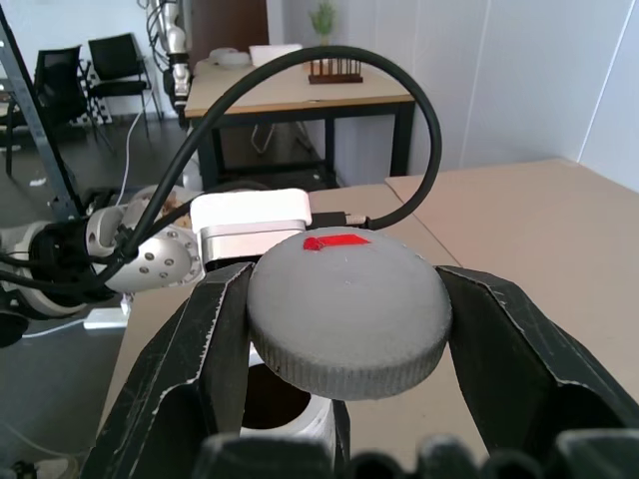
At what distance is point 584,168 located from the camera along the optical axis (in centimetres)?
79.2

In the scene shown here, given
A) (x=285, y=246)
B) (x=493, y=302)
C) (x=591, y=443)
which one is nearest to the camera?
(x=591, y=443)

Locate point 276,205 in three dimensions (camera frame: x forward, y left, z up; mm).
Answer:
(154, 15, 13)

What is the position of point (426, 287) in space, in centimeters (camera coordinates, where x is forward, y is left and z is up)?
(9.4, -2.6, -1.1)

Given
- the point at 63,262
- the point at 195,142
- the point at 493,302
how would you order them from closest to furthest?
1. the point at 493,302
2. the point at 195,142
3. the point at 63,262

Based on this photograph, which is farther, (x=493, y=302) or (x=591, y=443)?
(x=493, y=302)

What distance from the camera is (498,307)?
72 mm

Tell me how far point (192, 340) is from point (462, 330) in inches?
2.21

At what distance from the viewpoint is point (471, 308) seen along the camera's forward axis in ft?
0.27

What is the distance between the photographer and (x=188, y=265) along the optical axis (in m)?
0.25

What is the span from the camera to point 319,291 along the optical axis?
90 mm

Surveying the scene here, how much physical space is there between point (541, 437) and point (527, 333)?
0.02 meters

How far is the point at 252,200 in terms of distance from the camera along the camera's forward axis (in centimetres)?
15.3

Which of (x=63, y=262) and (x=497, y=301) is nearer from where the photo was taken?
(x=497, y=301)

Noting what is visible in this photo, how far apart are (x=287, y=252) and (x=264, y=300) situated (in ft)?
0.06

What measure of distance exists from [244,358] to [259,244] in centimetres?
6.5

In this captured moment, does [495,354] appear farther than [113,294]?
No

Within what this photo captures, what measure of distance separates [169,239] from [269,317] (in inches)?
6.73

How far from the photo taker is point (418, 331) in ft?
0.27

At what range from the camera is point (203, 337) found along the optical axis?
0.219 feet

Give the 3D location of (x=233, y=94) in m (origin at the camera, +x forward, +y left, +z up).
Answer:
(0.151, 0.031, 0.056)

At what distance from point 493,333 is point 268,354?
0.04 meters

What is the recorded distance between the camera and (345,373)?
0.248 feet
